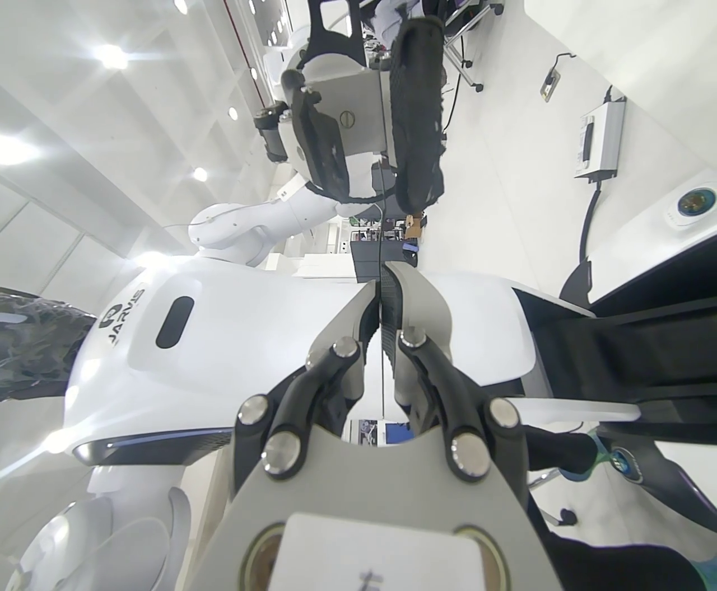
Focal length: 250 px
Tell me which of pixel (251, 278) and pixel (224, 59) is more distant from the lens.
pixel (224, 59)
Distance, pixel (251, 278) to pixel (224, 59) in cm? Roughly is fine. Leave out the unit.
652
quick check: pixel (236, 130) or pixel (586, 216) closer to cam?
pixel (586, 216)
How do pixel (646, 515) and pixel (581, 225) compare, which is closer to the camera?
pixel (646, 515)
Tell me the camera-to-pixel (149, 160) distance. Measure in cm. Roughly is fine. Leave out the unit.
368
